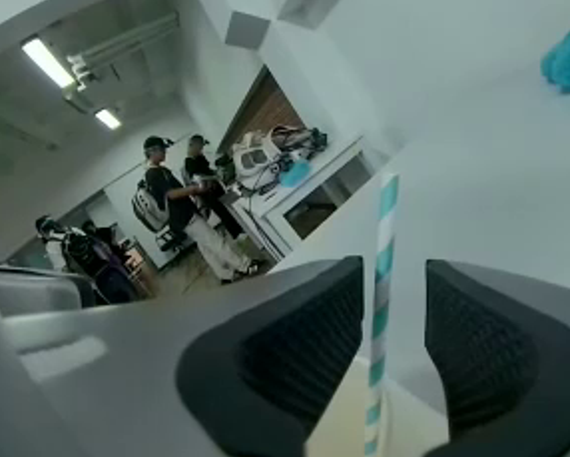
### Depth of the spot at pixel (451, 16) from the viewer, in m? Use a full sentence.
The image puts the spot at pixel (451, 16) at a depth of 0.71 m.

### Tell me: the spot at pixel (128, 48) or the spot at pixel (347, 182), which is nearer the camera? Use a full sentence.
Measured from the camera, the closer of the spot at pixel (128, 48) and the spot at pixel (347, 182) is the spot at pixel (347, 182).

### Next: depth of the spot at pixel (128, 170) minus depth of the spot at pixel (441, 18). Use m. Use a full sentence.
From the viewpoint, the spot at pixel (128, 170) is farther than the spot at pixel (441, 18) by approximately 5.02 m.

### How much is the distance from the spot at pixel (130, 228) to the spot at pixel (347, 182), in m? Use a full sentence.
The distance from the spot at pixel (130, 228) to the spot at pixel (347, 182) is 5.20 m.

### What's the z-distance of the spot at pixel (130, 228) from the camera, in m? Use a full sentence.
The spot at pixel (130, 228) appears at a camera distance of 5.96 m.

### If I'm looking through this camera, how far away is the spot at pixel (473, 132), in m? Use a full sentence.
Along the camera's viewing axis, the spot at pixel (473, 132) is 0.46 m out.

